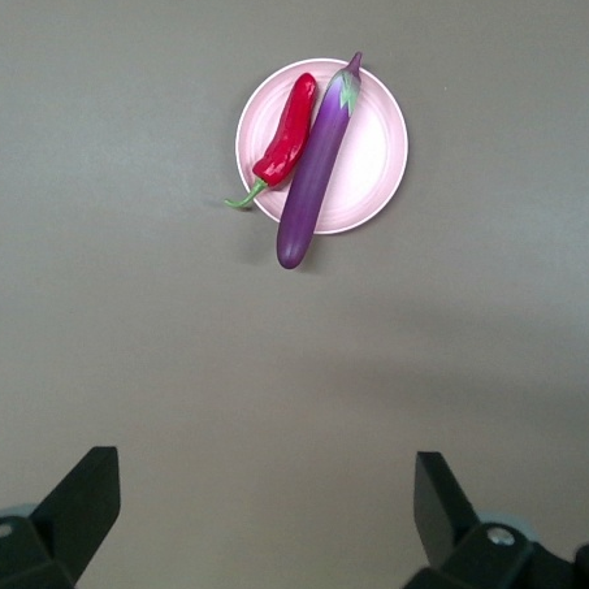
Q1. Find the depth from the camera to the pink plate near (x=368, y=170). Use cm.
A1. approximately 59.8 cm

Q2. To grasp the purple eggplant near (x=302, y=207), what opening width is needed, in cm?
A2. approximately 3.4 cm

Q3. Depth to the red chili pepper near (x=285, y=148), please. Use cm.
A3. approximately 56.3 cm

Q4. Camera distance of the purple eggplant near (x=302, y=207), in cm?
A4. approximately 55.3 cm

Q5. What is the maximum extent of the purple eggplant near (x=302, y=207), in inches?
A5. approximately 9.2 in

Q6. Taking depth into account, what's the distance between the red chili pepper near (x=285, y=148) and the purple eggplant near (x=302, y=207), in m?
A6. approximately 0.070 m

